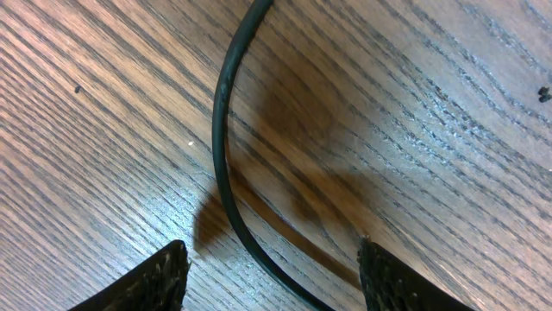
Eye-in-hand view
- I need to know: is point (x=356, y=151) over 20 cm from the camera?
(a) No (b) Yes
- a
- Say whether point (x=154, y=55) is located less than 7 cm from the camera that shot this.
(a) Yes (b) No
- b
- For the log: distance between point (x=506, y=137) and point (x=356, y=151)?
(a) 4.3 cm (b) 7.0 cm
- a
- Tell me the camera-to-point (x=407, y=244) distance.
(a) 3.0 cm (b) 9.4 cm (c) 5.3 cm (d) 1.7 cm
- b
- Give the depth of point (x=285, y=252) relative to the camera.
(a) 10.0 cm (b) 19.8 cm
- a
